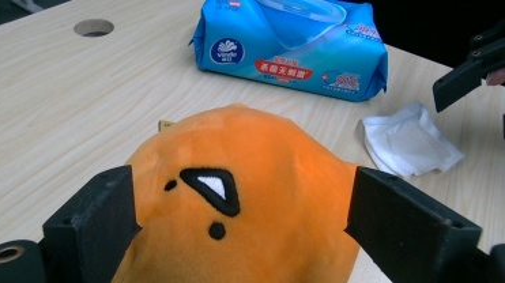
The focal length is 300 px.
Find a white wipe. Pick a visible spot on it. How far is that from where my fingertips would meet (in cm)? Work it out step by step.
Where the fingertips would meet: pixel (241, 183), depth: about 11.4 cm
White wipe: pixel (411, 136), depth: about 25.7 cm
Forward = object depth - fingertip depth = 25.7 - 11.4 = 14.3 cm
Right of the fingertips: about 16.2 cm
Down from the fingertips: about -3.1 cm
Total distance = sqrt(forward^2 + right^2 + down^2) = sqrt(14.3^2 + 16.2^2 + (-3.1)^2) = 21.8 cm
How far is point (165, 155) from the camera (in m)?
0.111
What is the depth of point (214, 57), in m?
0.316
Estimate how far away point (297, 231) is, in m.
0.111
